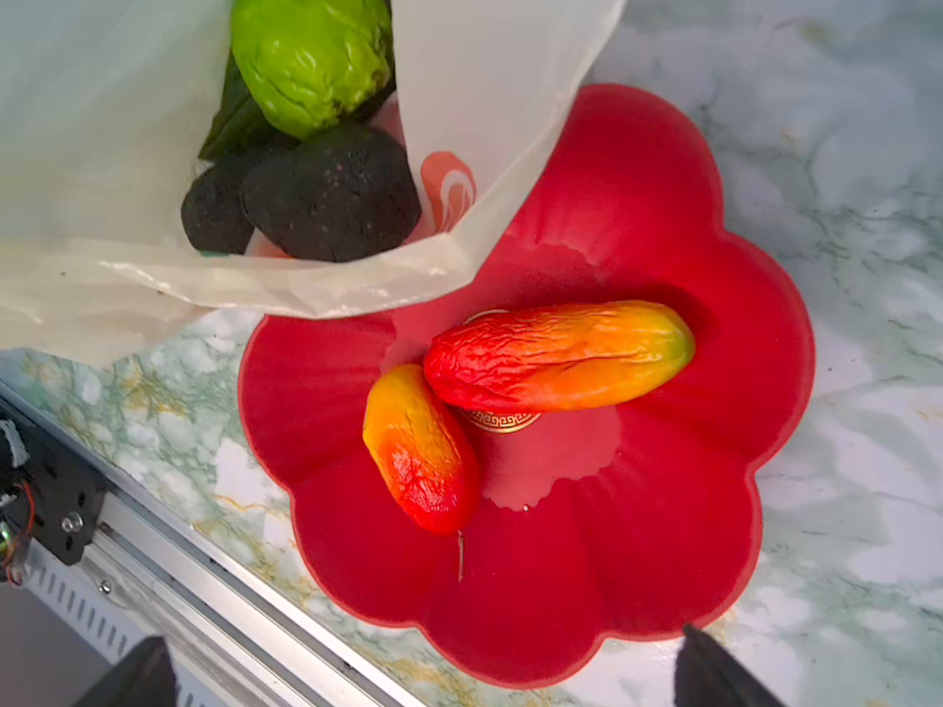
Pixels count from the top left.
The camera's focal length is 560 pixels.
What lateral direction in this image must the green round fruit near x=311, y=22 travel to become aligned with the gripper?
right

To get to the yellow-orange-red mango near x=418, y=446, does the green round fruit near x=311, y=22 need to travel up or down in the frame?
down

